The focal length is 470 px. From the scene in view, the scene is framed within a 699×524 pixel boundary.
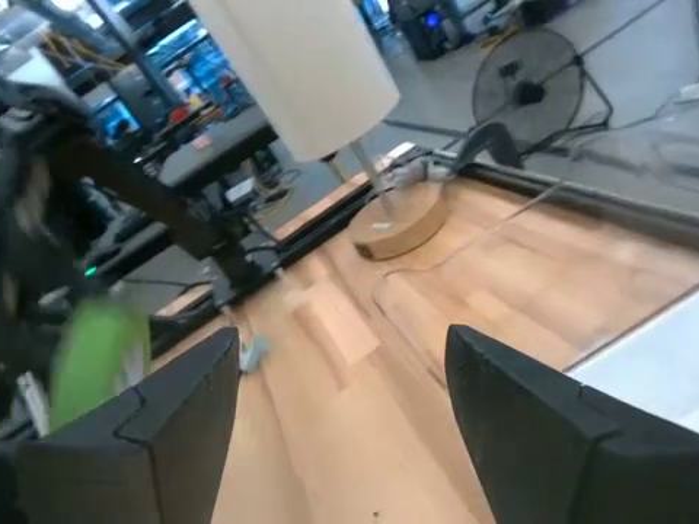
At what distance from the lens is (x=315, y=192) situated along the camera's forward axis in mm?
3732

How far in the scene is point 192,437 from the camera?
0.07m

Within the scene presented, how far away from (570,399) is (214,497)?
0.06m

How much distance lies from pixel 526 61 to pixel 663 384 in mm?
2312

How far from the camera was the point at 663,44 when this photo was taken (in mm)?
2715

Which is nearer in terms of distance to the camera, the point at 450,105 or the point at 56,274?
the point at 56,274

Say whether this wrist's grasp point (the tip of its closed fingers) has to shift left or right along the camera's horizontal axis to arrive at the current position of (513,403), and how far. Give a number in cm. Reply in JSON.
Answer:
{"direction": "right", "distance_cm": 2.7}

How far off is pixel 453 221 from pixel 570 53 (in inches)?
81.76

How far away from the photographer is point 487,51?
426.2 cm

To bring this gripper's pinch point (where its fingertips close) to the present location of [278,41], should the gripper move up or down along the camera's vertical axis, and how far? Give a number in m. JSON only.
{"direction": "up", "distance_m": 0.253}

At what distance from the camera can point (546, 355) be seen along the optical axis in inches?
15.92

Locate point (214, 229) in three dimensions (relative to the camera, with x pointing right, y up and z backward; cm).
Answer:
(-20.8, 5.0, -71.2)

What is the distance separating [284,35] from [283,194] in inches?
145.90

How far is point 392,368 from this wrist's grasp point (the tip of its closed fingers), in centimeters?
38.0

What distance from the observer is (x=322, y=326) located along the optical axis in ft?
1.95

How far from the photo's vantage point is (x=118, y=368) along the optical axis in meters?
0.25

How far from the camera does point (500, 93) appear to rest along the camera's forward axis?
230.9 cm

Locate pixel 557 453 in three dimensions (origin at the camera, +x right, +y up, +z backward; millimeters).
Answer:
(30, -28, -71)

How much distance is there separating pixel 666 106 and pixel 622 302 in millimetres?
2294

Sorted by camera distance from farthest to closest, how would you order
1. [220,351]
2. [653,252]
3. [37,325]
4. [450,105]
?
[450,105] > [653,252] > [37,325] > [220,351]

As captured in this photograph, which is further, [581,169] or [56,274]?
[581,169]

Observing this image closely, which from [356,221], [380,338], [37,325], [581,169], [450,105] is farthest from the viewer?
[450,105]

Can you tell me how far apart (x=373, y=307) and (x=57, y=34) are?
197.09 inches

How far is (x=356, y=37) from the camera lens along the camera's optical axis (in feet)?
1.74

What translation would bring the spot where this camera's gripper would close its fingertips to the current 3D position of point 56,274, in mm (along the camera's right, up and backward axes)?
(-179, 12, -163)

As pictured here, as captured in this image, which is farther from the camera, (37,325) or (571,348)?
(571,348)

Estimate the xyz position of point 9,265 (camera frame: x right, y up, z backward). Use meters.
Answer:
(-0.203, -0.002, -0.261)
